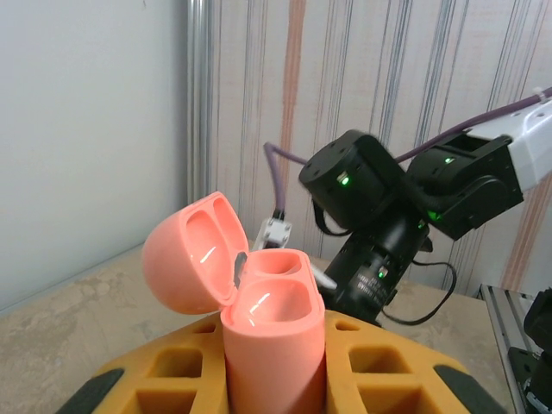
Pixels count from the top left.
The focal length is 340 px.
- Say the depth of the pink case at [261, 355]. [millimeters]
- 60 mm.
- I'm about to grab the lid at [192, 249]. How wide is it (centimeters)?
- 2.2 cm.
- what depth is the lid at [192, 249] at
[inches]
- 2.7 in.
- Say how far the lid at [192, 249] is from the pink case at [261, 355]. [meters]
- 0.025 m.
